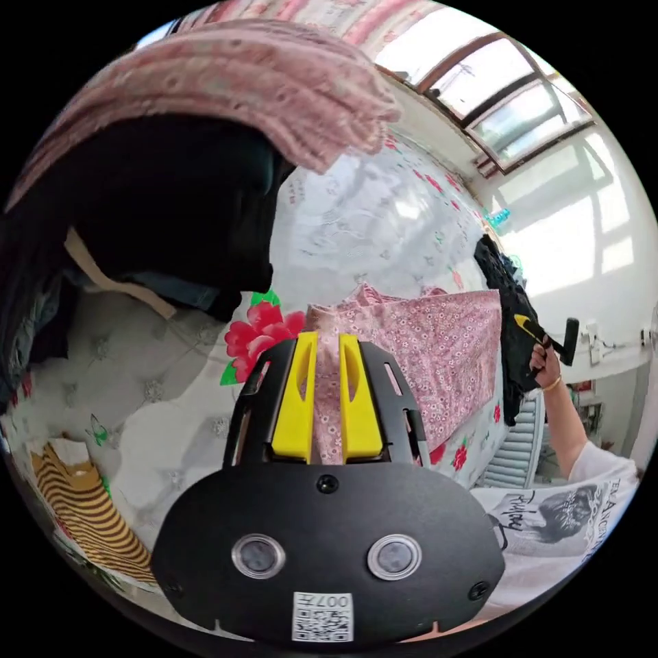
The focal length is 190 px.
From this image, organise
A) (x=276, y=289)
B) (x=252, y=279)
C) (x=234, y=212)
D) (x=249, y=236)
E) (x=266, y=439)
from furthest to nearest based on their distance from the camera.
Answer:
(x=276, y=289)
(x=252, y=279)
(x=249, y=236)
(x=234, y=212)
(x=266, y=439)

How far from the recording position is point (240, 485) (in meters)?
0.043

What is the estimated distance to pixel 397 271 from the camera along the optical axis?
42.2 centimetres

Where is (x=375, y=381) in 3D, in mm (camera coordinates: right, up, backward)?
(21, -22, -87)

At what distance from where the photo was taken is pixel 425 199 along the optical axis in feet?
2.087

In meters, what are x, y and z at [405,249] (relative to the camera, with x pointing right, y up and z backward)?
(0.197, 0.226, -0.460)

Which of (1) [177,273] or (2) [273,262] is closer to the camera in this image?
(1) [177,273]

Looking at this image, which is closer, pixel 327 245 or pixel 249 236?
pixel 249 236

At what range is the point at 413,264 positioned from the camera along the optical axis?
458 millimetres

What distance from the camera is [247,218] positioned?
161 millimetres

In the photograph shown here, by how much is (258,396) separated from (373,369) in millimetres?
56

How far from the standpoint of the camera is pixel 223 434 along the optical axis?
0.701 feet

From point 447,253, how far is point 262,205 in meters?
0.650

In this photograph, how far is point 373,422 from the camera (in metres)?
0.069

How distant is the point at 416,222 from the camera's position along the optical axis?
53.1cm

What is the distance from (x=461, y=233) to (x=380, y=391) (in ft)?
3.315

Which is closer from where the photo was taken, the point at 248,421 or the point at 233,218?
the point at 248,421

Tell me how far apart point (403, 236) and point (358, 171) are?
0.899ft

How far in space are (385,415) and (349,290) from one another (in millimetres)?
302

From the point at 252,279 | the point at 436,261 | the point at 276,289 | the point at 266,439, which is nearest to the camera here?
the point at 266,439

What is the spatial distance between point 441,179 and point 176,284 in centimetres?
148.6

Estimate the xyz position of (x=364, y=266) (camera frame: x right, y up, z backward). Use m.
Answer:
(0.070, 0.141, -0.381)

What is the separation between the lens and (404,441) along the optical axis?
6.2cm
